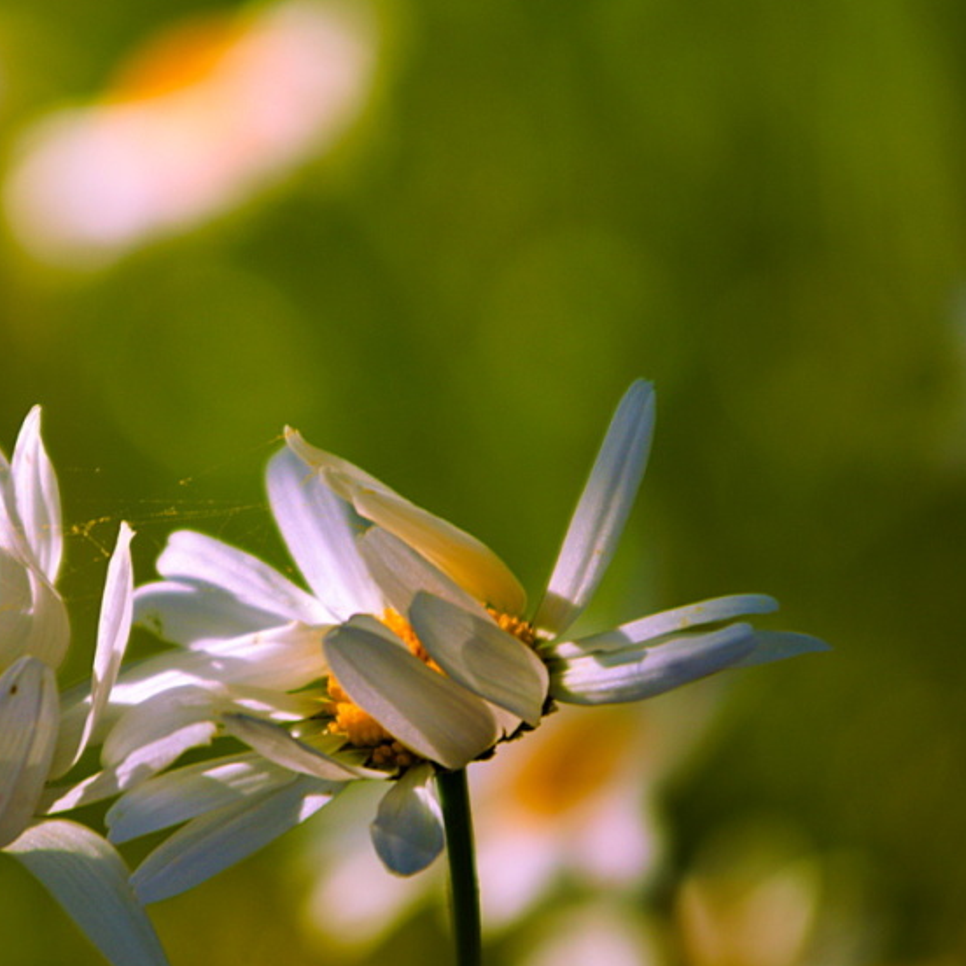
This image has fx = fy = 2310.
The spot at 188,856 is how far from the white petal @ 601,511? -> Approx. 0.037 meters
How far from the camera would you say the white petal @ 601,511 is? -> Approx. 0.156 meters
What's the distance from my viewpoint to the daisy with yellow center @ 382,660? -> Approx. 0.144 meters
How far back from the lens is the spot at 284,686? -> Approx. 0.165 meters
Estimate the distance from the camera to the spot at 188,856. -> Approx. 0.147 meters
Taking 0.07 meters as the threshold, is the spot at 21,727 beyond it from the camera? (Y/N) -> Y
Based on this photo, what's the distance between the spot at 21,727 and the daisy with yellow center @ 382,660? -> Approx. 0.023 meters
How far away does the spot at 518,695 sit from the point where this was shot? -> Approx. 0.147 meters
